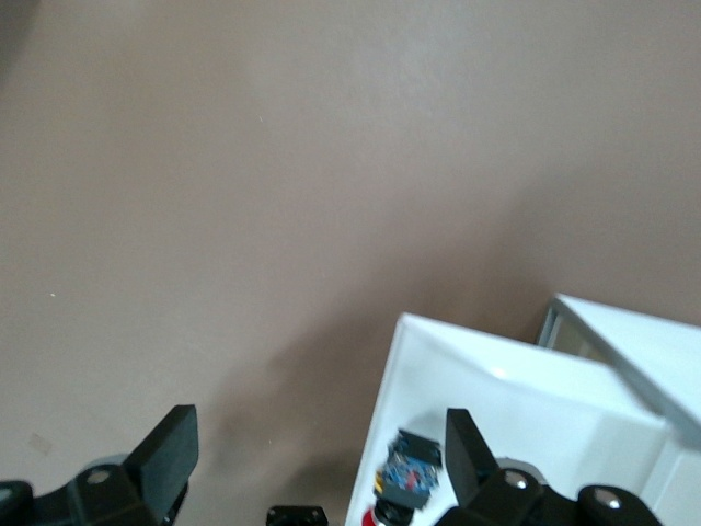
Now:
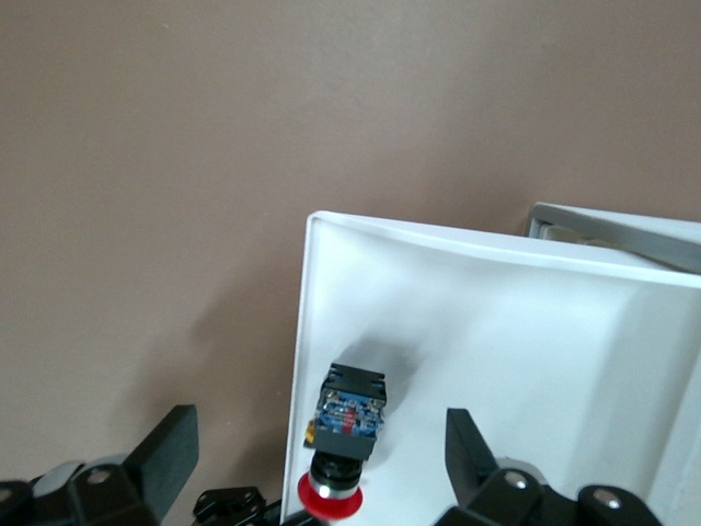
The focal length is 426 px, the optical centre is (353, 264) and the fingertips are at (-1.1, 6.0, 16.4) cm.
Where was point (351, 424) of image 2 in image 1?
[413, 482]
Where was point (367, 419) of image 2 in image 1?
[426, 480]
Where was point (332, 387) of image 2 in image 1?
[401, 451]
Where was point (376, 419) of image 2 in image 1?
[433, 481]
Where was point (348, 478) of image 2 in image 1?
[404, 521]
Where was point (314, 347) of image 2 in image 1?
[387, 416]
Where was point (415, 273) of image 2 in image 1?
[469, 373]
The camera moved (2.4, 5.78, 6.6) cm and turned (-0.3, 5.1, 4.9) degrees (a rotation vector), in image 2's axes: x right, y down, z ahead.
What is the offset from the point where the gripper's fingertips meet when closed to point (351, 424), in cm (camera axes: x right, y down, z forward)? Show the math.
Same point in image 1: (413, 482)
Lens distortion: small
With the camera's turn undone = (413, 482) rotated by (0.3, -5.1, -4.9) degrees = (393, 473)
Disparity in y = 473 - 424 = 49 px
Pixels from centre = 473 - 264 = 209 px
Depth = (focal length · move down - pixels from centre · move ahead) / disparity = (426 · 5.78 - 209 · 6.6) / 49 = (2462.28 - 1379.4) / 49 = 1082.88 / 49 = 22.1 cm
Right of the camera = (x - centre x) · depth / focal length = (351 - 353) · 22.1 / 426 = -0.1 cm
Down from the camera = (y - centre y) · depth / focal length = (424 - 264) · 22.1 / 426 = 8.3 cm
From the fingertips = (right, down, depth) - fingertips = (-0.1, 8.3, 22.1) - (-1.1, 6.0, 16.4) = (1.0, 2.3, 5.7) cm
Between the fingers? no
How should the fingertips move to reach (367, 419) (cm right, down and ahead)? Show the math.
Same point in image 1: (426, 480)
Lens distortion: small
With the camera's turn undone = (426, 480) rotated by (0.3, -5.1, -4.9) degrees = (405, 469)
Disparity in y = 469 - 419 = 50 px
Pixels from centre = 469 - 264 = 205 px
Depth = (focal length · move down - pixels from centre · move ahead) / disparity = (426 · 5.78 - 205 · 6.6) / 50 = (2462.28 - 1353) / 50 = 1109.28 / 50 = 22.2 cm
Right of the camera = (x - centre x) · depth / focal length = (367 - 353) · 22.2 / 426 = 0.7 cm
Down from the camera = (y - centre y) · depth / focal length = (419 - 264) · 22.2 / 426 = 8.1 cm
From the fingertips = (right, down, depth) - fingertips = (0.7, 8.1, 22.2) - (-1.1, 6.0, 16.4) = (1.8, 2.1, 5.8) cm
Between the fingers? no
